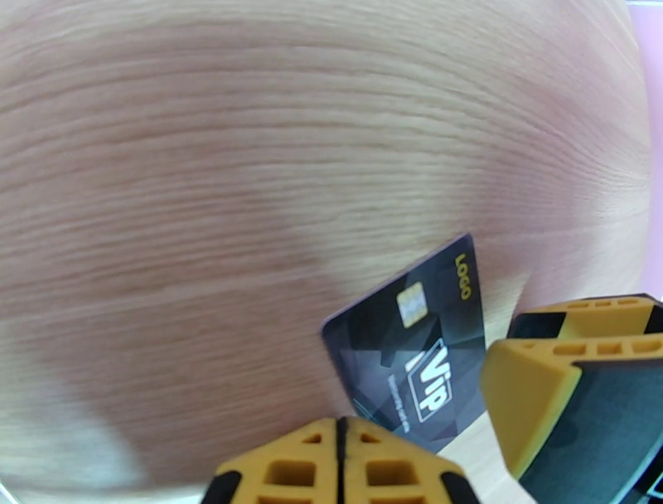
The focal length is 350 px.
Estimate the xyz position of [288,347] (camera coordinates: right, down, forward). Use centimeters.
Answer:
(-1.0, 2.0, 7.9)

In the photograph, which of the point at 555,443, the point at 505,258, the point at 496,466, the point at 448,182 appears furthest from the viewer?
the point at 496,466

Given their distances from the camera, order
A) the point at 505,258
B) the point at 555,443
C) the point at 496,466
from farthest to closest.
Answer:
the point at 496,466 → the point at 505,258 → the point at 555,443

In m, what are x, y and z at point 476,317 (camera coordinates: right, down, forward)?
(0.048, 0.019, 0.109)

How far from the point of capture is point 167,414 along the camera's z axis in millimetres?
68

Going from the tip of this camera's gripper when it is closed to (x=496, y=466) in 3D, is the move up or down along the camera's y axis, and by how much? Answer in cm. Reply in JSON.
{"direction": "down", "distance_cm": 7.6}

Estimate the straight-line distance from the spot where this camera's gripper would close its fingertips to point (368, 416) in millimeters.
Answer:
10

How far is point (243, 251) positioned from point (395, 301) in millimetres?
42

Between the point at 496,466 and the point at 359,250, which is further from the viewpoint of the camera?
the point at 496,466

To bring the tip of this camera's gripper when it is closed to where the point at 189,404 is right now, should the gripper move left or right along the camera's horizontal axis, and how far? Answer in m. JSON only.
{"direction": "left", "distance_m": 0.036}

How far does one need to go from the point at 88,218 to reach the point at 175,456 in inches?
2.39

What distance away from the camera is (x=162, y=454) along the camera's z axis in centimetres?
6.9

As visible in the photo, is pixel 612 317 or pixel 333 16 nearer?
pixel 333 16

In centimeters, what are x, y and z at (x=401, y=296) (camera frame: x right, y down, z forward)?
(1.8, 1.0, 9.1)

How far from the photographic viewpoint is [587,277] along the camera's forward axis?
0.16 meters

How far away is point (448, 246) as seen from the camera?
9.5cm

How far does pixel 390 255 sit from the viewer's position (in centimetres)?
8.6

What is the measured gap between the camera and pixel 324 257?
3.05 inches

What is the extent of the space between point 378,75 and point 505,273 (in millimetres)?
79

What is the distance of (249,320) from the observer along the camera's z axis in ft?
0.24

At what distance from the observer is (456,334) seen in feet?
0.35

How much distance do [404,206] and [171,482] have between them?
9.7cm

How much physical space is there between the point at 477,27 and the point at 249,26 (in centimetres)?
7.2

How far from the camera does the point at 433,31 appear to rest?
0.08 m

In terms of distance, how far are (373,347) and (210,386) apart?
0.142ft

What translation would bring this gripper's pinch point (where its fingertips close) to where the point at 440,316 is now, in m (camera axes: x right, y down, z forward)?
(0.029, -0.031, 0.010)

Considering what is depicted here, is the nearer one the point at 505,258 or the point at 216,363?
the point at 216,363
